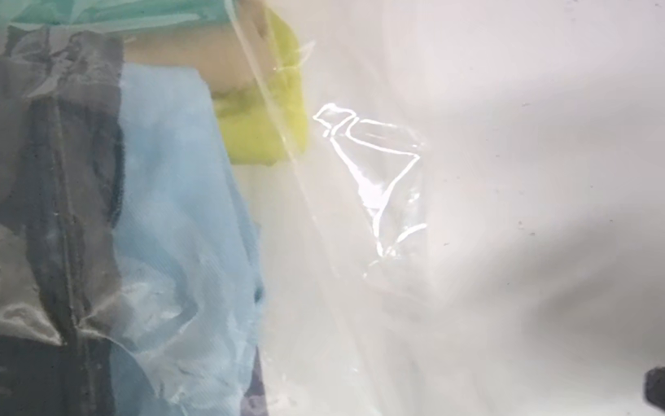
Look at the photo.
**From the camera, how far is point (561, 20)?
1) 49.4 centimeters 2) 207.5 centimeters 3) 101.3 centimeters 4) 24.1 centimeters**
1

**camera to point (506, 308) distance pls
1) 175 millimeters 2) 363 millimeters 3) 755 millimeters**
2

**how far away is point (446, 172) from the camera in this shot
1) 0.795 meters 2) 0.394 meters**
2

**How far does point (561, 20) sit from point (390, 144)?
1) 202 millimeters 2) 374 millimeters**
1

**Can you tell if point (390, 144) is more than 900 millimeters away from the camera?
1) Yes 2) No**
2

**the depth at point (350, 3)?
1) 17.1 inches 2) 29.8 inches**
1

